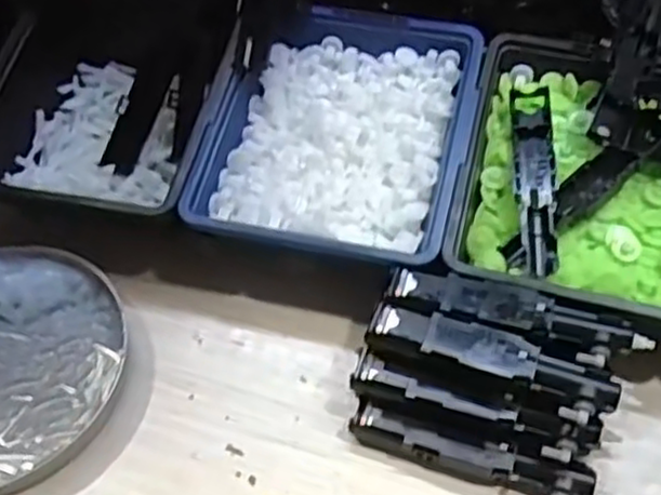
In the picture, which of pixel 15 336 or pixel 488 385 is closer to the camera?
pixel 488 385

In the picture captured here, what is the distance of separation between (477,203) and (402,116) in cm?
7.4

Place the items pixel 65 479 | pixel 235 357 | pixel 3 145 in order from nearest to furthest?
pixel 65 479, pixel 235 357, pixel 3 145

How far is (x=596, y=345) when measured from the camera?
1.200ft

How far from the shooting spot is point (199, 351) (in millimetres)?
431

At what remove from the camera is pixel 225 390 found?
16.35 inches

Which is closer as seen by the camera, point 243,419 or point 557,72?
point 243,419

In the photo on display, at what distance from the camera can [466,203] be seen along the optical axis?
41.8 cm

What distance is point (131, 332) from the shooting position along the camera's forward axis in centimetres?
43.0

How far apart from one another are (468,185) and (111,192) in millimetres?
213

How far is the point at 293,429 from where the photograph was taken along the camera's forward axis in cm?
40.2

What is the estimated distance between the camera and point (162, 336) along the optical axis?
435mm

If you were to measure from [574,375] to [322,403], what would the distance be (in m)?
0.133

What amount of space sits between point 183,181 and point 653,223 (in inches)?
10.27

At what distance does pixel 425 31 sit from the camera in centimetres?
46.5

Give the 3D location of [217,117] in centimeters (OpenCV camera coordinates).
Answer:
(-6.6, -7.7, 45.4)

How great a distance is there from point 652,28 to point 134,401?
0.357m

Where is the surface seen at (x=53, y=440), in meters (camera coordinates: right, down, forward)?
(-0.145, 0.101, 0.405)

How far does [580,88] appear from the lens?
453 mm

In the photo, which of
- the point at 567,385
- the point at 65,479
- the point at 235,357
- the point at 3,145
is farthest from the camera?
the point at 3,145

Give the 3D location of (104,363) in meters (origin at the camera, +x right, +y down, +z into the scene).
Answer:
(-0.124, 0.064, 0.426)

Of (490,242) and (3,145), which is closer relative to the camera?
(490,242)

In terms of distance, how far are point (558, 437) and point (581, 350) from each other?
43mm
